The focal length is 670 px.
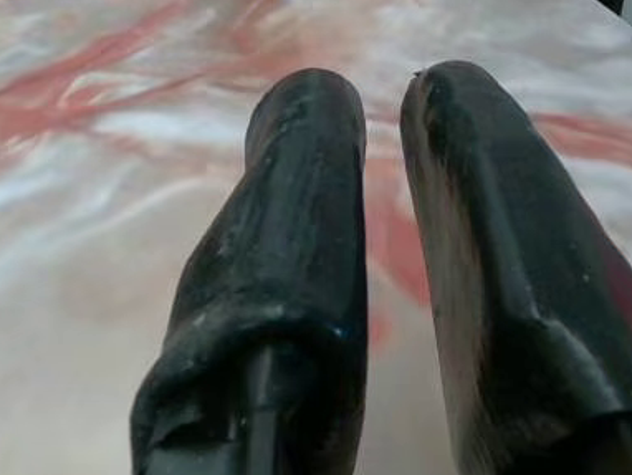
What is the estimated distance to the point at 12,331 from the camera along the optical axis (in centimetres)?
20.6

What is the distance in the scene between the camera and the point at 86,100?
0.302 metres

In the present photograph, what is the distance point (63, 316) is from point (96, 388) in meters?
0.031

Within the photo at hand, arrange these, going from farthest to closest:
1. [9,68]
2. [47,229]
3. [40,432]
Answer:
1. [9,68]
2. [47,229]
3. [40,432]

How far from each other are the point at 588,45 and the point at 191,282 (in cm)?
28.5

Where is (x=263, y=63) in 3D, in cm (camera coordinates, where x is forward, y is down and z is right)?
(31.5, -8.2, -2.5)

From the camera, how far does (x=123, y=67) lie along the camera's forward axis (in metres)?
0.322

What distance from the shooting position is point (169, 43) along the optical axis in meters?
0.336

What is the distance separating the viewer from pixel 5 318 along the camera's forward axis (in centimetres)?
21.0

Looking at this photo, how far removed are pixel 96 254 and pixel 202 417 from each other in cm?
16.7

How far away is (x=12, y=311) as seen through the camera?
0.212 m

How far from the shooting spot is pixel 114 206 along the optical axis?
245 mm

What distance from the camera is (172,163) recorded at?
0.856ft

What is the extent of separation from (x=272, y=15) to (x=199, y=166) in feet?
0.436

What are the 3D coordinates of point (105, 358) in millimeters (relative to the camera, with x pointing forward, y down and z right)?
(195, 33, -58)

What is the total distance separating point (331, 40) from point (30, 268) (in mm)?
179

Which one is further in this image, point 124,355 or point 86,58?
point 86,58

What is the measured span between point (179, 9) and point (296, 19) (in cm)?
6.9

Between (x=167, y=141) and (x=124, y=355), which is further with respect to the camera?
(x=167, y=141)

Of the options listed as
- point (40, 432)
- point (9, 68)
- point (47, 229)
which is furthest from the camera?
point (9, 68)

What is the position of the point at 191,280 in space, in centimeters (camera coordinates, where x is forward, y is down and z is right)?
(8.3, 0.5, -1.5)

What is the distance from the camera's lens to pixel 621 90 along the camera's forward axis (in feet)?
0.911
